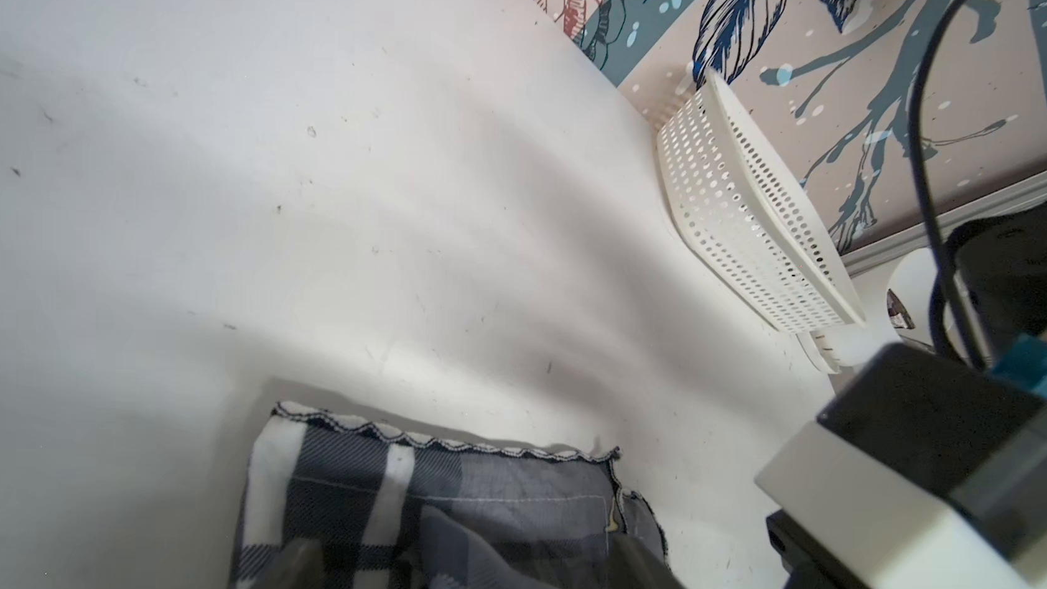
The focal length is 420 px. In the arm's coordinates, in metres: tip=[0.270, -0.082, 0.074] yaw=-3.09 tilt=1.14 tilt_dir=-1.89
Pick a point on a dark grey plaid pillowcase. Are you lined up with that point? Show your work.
Dark grey plaid pillowcase: pixel (343, 473)
Going straight down, the gripper lands at: (360, 563)
Offset right in the picture ≈ -0.011 m
Offset up in the picture ≈ 0.025 m
Picture right, in the arm's axes = (cos(yaw), sin(yaw)) = (cos(-3.09), sin(-3.09)) = (-0.999, -0.052)
Picture up, in the arm's axes = (-sin(yaw), cos(yaw)) = (0.052, -0.999)
Move = offset right * picture right + offset up * picture up = -0.011 * (-0.999, -0.052) + 0.025 * (0.052, -0.999) = (0.012, -0.024) m
Goal = tip + move = (0.270, -0.082) + (0.012, -0.024) = (0.282, -0.106) m
Distance to move = sqrt(0.012^2 + (-0.024)^2) = 0.027 m
Lined up (within 0.02 m)? 0.027 >= 0.02, so no
